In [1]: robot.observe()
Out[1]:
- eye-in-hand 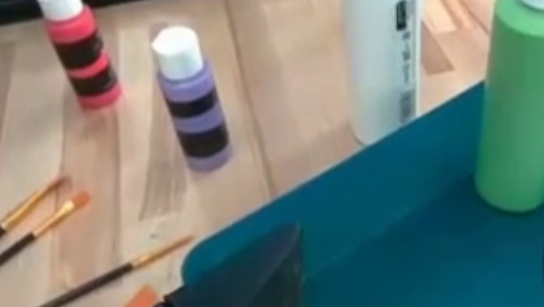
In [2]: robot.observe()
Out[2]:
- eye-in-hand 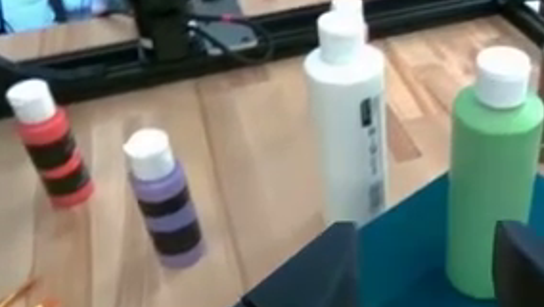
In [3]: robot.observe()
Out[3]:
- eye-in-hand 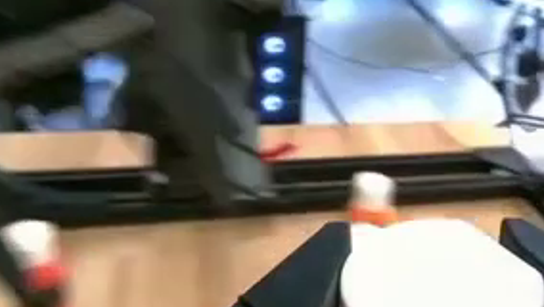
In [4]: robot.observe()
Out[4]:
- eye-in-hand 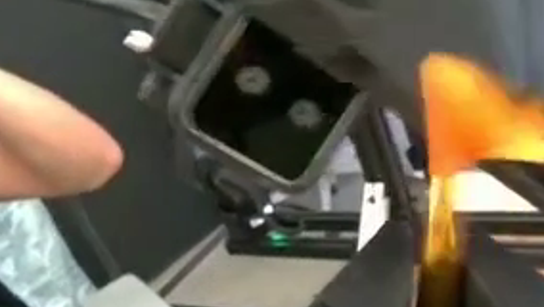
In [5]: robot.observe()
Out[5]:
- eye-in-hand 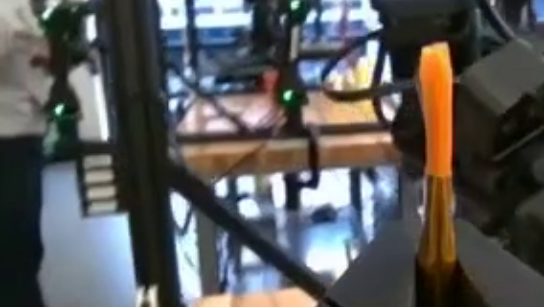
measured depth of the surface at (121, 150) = 61.8 cm
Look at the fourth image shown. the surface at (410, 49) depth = 10.1 cm
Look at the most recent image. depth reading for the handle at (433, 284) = 8.6 cm
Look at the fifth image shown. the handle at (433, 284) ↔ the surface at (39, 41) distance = 197.6 cm
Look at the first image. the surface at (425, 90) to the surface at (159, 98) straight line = 20.9 cm
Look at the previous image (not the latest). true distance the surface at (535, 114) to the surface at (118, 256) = 245.8 cm
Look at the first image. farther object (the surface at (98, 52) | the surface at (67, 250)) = The surface at (98, 52)
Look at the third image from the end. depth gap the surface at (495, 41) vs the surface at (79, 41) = 326.6 cm
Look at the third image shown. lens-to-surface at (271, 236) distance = 59.7 cm
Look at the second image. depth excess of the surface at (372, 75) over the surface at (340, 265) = 28.3 cm
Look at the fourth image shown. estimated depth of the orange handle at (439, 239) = 8.9 cm
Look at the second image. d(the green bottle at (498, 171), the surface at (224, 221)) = 22.7 cm
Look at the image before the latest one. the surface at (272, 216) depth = 82.8 cm
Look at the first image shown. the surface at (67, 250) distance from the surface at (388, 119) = 22.0 cm
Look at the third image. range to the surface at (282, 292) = 7.7 cm
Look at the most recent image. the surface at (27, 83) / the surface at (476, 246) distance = 203.4 cm
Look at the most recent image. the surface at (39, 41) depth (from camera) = 191.2 cm
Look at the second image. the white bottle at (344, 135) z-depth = 38.8 cm
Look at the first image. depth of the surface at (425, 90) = 47.3 cm
